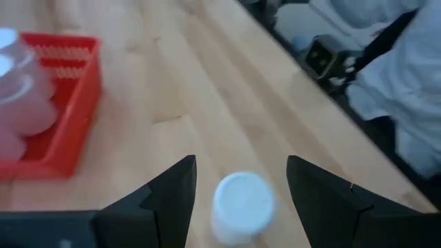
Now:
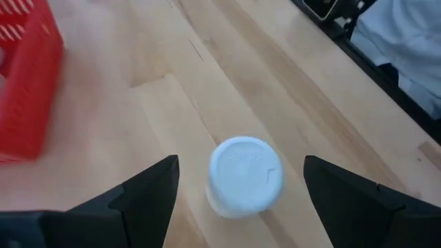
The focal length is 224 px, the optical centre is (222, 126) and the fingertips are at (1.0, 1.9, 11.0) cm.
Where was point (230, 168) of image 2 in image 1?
[232, 196]
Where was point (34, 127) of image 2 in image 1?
[73, 150]
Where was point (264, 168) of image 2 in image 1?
[260, 198]
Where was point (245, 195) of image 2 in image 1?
[243, 220]
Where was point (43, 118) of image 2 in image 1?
[80, 143]
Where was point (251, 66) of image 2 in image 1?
[256, 113]
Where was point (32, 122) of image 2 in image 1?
[73, 146]
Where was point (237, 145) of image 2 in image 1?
[239, 178]
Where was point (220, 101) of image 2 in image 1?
[227, 141]
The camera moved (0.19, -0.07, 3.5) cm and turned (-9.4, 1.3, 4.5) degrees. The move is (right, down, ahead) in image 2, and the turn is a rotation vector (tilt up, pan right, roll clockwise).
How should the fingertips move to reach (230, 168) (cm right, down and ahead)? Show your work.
In image 1: (232, 196)
Lens distortion: small, but there's too little parallax to triangulate reliably
Estimated depth ≈ 11.5 cm
Right of the camera = (x − centre x) × depth / focal length = (230 − 222) × 11.5 / 224 = 0.4 cm
Down from the camera = (y − centre y) × depth / focal length = (168 − 126) × 11.5 / 224 = 2.2 cm
Offset = (right, down, depth) − fingertips = (0.4, 2.2, 11.5) − (1.0, 1.9, 11.0) = (-0.6, 0.3, 0.5) cm
Between the fingers? yes
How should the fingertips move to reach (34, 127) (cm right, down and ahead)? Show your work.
In image 1: (73, 150)
Lens distortion: small
Corrected for the turn = (73, 150) rotated by (9.4, -1.3, -4.5) degrees = (68, 125)
Parallax in x = 68 − 34 = 34 px
Pixels from centre = 68 − 222 = -154 px
Depth = (focal length × move right − pixels from centre × move ahead) / parallax = (224 × 0.19 − (-154) × 3.5) / 34 = (42.56 − (-539)) / 34 = 581.56 / 34 = 17.1 cm
Right of the camera ≈ -14.6 cm
Down from the camera ≈ 0.1 cm
Offset = (right, down, depth) − fingertips = (-14.6, 0.1, 17.1) − (1.0, 1.9, 11.0) = (-15.6, -1.8, 6.1) cm
Between the fingers? no
